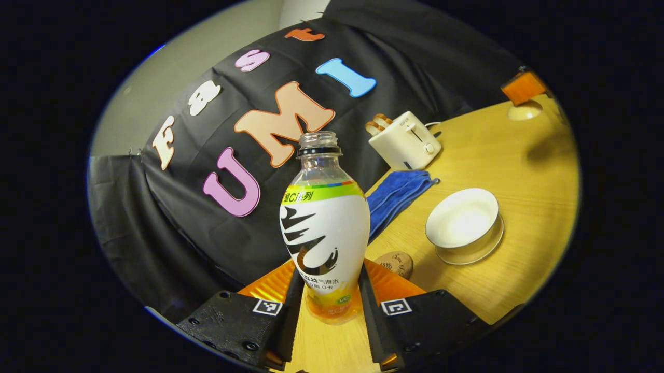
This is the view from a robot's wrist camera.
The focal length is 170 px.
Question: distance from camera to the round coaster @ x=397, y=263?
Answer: about 19.4 cm

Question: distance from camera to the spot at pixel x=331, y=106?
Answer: about 61.8 cm

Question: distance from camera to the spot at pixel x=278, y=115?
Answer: about 59.9 cm

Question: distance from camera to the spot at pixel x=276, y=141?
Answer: about 61.1 cm

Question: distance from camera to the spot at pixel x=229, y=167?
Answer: about 60.6 cm

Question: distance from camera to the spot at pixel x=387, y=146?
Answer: about 42.8 cm

